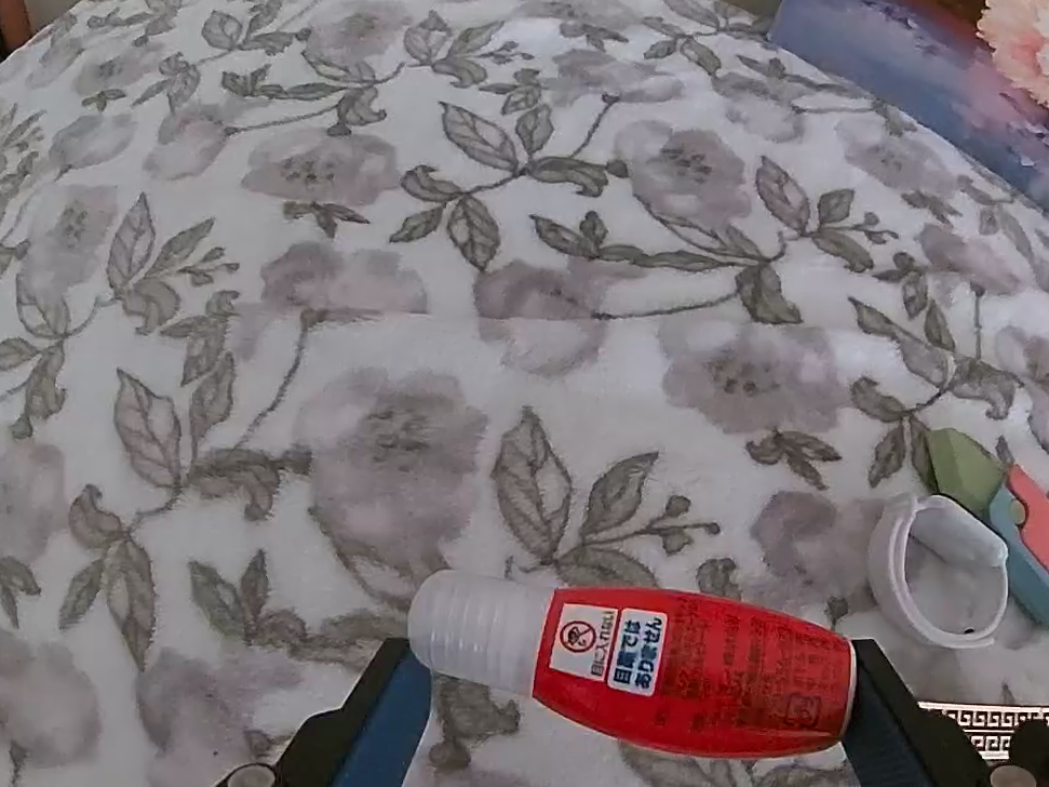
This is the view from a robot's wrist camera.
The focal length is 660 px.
camera to the floral blanket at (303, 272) distance pls
Roughly is fine.

23 cm

Let me know whether the red bottle exceeds 1 cm in width. Reply YES or NO.

YES

